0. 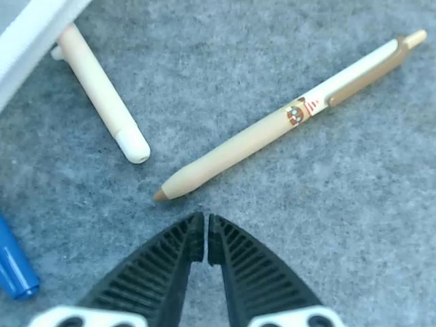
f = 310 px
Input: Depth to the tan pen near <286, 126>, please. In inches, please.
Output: Depth: 5.4 inches.
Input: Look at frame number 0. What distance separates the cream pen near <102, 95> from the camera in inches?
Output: 5.6 inches, roughly.
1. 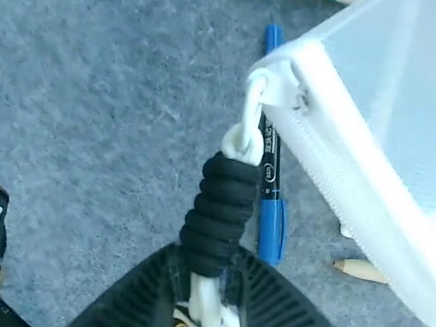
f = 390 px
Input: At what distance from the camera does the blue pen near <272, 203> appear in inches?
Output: Depth: 9.1 inches.
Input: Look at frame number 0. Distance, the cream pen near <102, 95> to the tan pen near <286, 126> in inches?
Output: That's roughly 3.4 inches.
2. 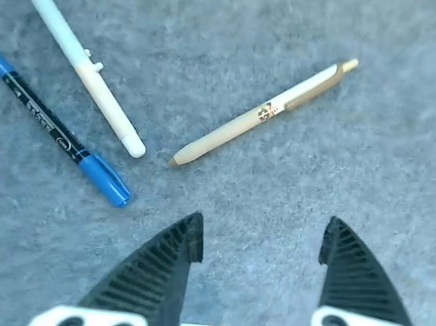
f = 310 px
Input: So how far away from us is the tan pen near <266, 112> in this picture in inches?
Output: It's about 8.1 inches away.
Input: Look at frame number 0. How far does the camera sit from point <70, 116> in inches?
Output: It's roughly 5.8 inches from the lens.
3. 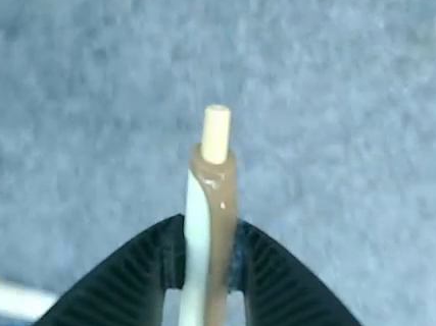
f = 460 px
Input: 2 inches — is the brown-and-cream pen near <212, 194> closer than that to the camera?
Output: Nope
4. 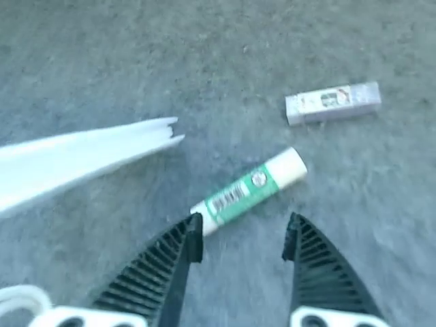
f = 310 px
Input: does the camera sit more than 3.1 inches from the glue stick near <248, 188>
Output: Yep
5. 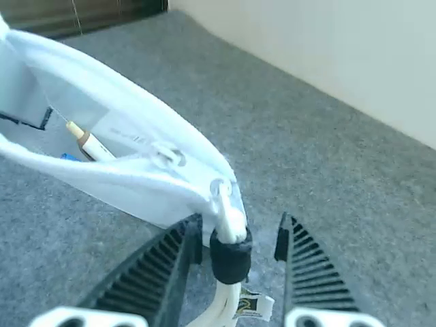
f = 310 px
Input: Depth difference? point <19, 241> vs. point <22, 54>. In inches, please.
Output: by 6.0 inches
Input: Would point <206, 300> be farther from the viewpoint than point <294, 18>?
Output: Nope
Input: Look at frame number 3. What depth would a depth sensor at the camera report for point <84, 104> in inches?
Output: Estimated at 6.4 inches.
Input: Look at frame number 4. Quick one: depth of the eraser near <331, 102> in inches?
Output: Somewhere near 7.9 inches.
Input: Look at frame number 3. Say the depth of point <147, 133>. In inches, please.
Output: Maybe 6.7 inches.
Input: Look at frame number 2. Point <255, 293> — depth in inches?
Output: I'd estimate 8.7 inches.
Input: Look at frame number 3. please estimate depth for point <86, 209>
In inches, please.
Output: That's 7.5 inches.
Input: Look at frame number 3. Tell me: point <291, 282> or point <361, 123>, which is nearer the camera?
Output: Closer: point <291, 282>
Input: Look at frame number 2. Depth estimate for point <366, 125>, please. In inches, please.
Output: 8.5 inches.
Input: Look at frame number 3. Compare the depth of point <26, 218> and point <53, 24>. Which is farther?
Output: Point <26, 218> is the more distant one.
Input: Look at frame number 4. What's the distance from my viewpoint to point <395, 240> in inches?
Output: Point <395, 240> sits about 7.1 inches away.
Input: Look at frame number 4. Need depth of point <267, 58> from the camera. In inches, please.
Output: 9.5 inches or so.
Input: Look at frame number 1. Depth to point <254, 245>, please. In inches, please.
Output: It's about 9.5 inches away.
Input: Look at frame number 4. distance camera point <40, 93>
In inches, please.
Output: It's roughly 12.3 inches from the lens.
